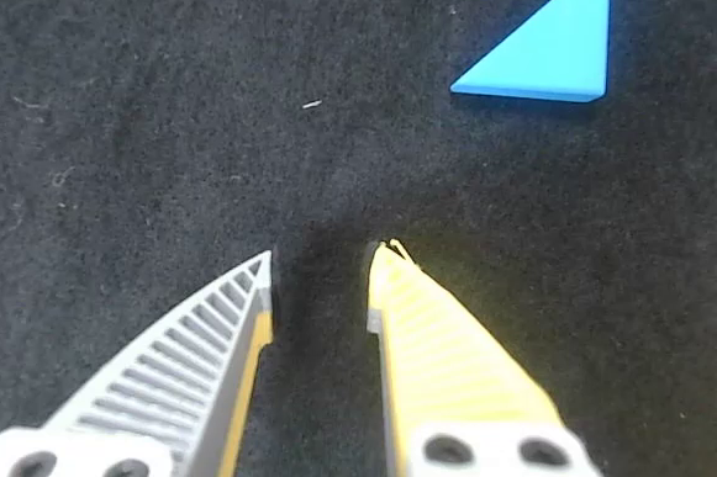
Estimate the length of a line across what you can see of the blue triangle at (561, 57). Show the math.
Physical size ≈ 2.4 cm
Edge pixels: (528, 19), (597, 99)
Apparent size = √((597 - 528)² + (99 - 19)²) = 106 px
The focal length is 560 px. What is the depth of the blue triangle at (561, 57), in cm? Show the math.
Depth = focal length · physical size / apparent size = 560 · 2.4 / 106 = 12.7 cm
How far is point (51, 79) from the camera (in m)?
0.13
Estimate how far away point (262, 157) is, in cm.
13.4
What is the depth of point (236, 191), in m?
0.13
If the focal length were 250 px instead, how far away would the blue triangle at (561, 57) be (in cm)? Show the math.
Depth = focal length · physical size / apparent size = 250 · 2.4 / 106 = 5.7 cm
